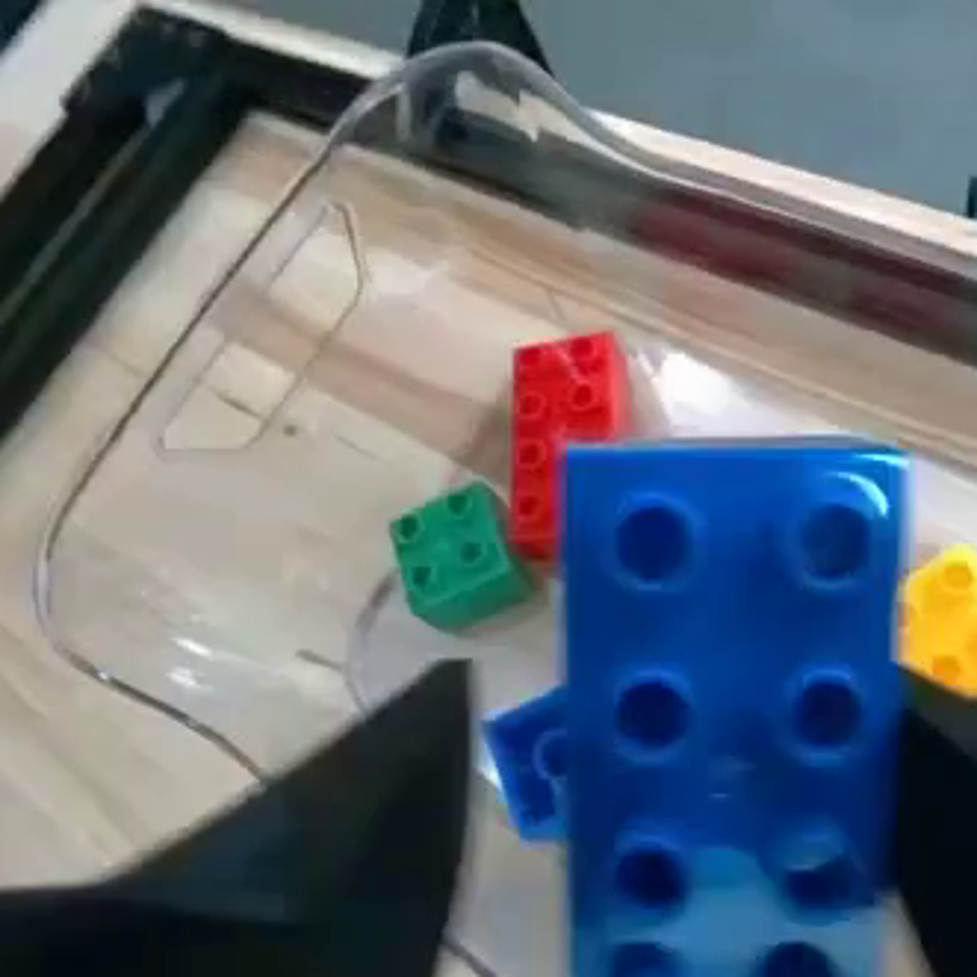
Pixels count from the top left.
**To place a cup beside the green cube seen at 464,577 on the side away from the blue two-by-four brick seen at 727,541, should it go right or left of the green cube seen at 464,577 in the image?**
left

**If paper is unrolled rightward across the image from beyond both, which of the blue two-by-four brick seen at 727,541 or the green cube seen at 464,577 vanishes under it first?**
the green cube

**A time-of-flight sensor at the camera times light round trips. Which gives the longer round trip: the blue two-by-four brick seen at 727,541 or the green cube seen at 464,577?**
the green cube

